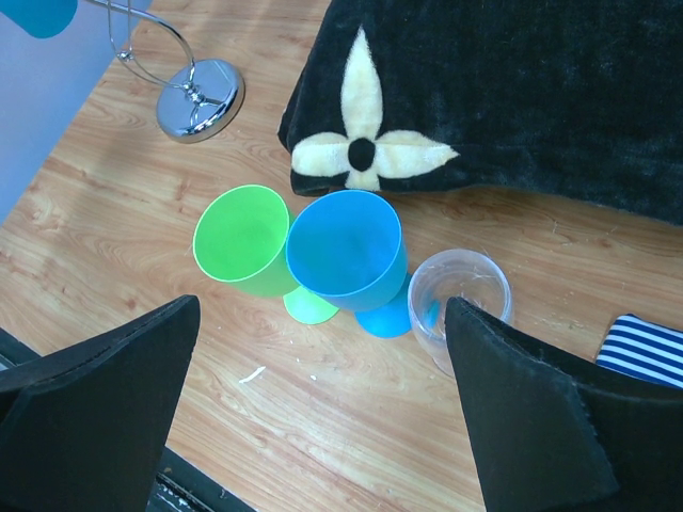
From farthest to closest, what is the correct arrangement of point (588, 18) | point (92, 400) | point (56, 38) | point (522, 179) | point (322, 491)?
point (56, 38), point (322, 491), point (522, 179), point (588, 18), point (92, 400)

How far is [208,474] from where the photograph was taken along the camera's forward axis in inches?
16.94

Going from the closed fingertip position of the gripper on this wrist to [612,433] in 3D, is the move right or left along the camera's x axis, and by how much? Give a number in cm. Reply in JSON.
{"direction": "right", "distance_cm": 4.6}

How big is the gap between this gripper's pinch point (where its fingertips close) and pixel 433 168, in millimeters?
225

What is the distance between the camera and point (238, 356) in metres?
0.47

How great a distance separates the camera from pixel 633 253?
1.263ft

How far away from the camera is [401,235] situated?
280 millimetres

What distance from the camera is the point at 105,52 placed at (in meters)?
0.79

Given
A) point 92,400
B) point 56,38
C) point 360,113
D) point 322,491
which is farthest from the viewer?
point 56,38

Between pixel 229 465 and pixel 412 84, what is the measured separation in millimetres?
404

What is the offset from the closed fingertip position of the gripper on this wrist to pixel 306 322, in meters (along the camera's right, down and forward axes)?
(-0.028, 0.057, 0.308)

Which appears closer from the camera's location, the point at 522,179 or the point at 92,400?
the point at 92,400

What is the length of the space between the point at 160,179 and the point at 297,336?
33.4 centimetres

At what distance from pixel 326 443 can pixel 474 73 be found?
352 millimetres

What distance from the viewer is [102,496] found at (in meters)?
0.09

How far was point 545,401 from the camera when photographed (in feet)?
0.26

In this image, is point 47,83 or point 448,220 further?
point 47,83

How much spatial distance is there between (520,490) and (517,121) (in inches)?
10.41

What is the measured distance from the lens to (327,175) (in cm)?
37.3

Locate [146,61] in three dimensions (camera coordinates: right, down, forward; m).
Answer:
(-0.341, -0.341, 0.731)

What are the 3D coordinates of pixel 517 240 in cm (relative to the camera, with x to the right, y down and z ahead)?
(18.3, -1.3, 42.3)

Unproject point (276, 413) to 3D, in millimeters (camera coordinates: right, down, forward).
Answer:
(-64, 167, 432)

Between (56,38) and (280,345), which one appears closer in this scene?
(280,345)

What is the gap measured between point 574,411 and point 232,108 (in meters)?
0.62

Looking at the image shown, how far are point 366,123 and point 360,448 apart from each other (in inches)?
11.83

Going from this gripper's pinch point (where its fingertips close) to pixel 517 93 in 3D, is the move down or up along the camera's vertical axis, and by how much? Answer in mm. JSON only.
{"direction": "up", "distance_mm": 130}

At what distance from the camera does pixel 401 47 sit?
31.4 cm
